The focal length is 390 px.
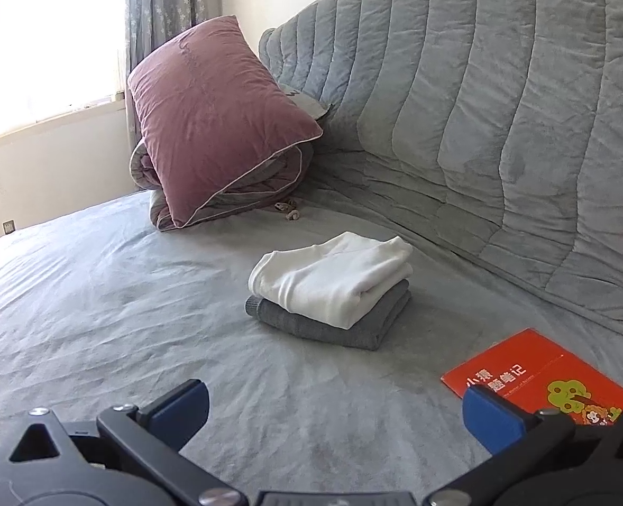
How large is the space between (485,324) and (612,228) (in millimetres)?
224

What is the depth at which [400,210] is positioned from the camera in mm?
812

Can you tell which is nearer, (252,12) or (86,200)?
(252,12)

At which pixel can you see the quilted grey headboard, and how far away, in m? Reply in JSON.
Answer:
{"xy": [544, 124], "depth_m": 0.493}

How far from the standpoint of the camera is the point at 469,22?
61.6 cm

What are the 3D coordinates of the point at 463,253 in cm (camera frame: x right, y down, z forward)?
(25.9, -0.3, 64.0)

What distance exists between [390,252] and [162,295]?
0.403 metres

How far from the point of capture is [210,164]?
84.9 centimetres

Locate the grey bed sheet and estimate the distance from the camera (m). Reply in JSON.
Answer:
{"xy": [94, 299], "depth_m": 0.684}

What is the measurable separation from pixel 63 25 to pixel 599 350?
3112 mm

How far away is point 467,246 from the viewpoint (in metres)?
0.635

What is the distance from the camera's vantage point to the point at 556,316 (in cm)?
46.1

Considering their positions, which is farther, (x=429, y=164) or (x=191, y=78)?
(x=191, y=78)

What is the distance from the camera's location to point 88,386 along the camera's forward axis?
0.450 m

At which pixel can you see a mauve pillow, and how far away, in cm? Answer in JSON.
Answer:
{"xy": [211, 113], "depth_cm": 84.3}

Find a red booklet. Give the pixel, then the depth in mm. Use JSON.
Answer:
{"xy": [544, 378], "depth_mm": 369}

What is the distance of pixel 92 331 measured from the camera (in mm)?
574

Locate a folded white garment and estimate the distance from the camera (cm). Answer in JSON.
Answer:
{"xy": [332, 280], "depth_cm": 49.9}

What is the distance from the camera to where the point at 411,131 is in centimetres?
74.7

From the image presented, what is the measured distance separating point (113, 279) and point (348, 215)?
0.540m

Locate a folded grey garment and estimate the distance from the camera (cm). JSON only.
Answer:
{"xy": [358, 338], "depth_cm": 47.4}

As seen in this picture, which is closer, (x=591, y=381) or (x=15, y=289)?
(x=591, y=381)

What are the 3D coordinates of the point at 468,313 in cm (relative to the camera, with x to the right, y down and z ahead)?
(22.0, 8.2, 51.4)
